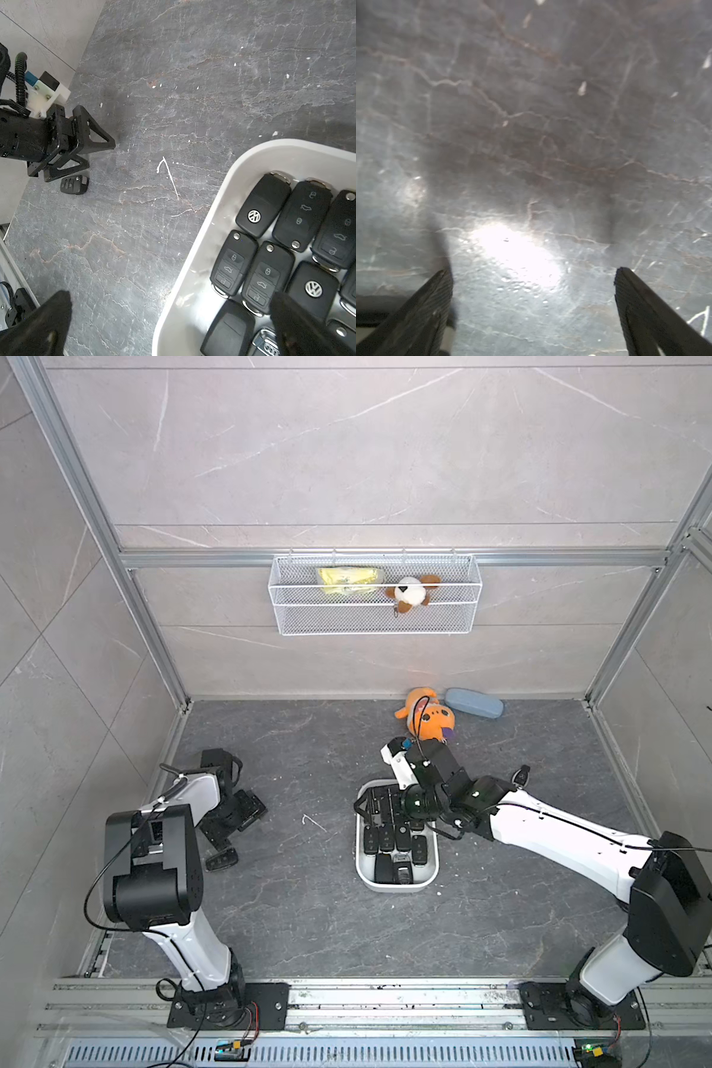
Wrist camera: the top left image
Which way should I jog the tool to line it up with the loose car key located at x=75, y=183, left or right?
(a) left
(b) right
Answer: a
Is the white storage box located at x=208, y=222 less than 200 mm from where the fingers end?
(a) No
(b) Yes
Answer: b
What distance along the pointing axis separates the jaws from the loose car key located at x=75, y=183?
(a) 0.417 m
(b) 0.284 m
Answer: b
